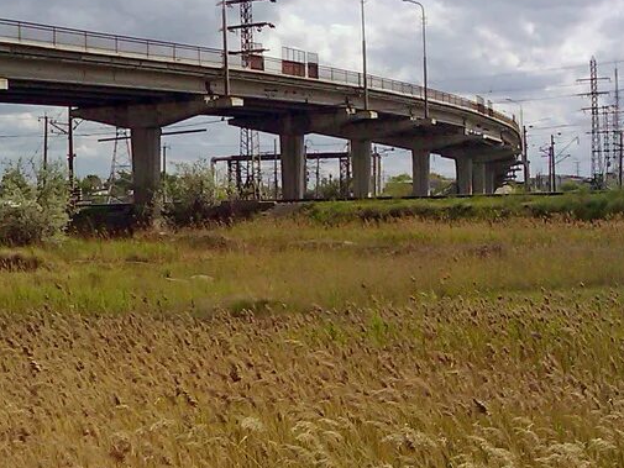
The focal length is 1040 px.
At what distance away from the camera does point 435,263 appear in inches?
894

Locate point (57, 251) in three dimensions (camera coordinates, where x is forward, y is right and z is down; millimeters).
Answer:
(30175, -7484, 533)

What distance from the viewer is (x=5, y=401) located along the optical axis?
6.89 metres

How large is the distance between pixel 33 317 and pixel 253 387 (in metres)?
4.64

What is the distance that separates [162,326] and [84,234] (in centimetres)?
3288

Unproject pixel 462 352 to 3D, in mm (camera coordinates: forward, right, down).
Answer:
(9897, 1371, 1080)

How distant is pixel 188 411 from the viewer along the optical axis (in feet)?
23.1

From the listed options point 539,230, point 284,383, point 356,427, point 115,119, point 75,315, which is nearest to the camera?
point 356,427

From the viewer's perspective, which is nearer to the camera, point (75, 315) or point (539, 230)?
point (75, 315)

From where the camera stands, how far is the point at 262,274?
69.1ft

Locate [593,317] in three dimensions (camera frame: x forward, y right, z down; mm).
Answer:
(11951, 3073, 904)

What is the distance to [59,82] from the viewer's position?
158 ft

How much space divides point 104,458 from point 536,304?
9.32 metres

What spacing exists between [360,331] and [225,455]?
522 cm

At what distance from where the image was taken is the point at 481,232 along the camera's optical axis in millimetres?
34132

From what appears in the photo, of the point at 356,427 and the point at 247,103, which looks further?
the point at 247,103

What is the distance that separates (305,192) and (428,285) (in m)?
62.1

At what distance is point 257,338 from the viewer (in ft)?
34.2

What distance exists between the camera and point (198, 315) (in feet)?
46.9

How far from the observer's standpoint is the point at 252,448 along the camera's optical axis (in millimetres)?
6407

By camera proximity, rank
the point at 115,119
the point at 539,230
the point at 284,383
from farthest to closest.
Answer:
the point at 115,119 > the point at 539,230 > the point at 284,383

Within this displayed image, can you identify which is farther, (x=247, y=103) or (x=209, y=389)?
(x=247, y=103)

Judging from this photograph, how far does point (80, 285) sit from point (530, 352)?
10.8m
